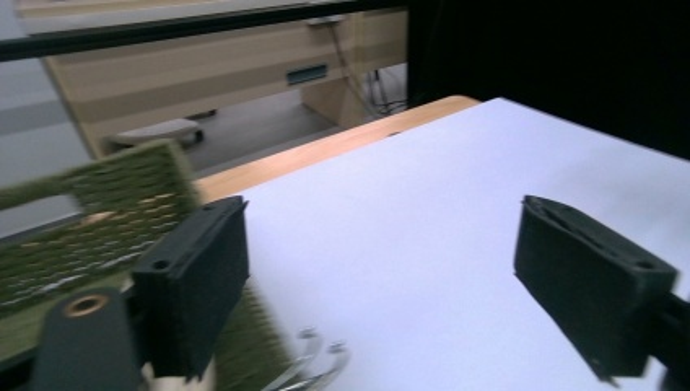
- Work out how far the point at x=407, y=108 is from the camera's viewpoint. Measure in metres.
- 1.709 m from the camera.
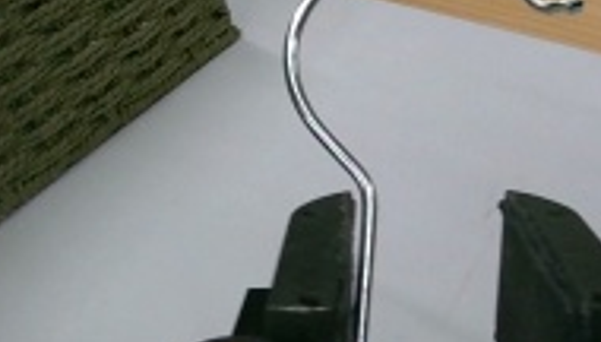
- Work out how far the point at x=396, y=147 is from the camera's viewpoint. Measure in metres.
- 0.274 m from the camera.
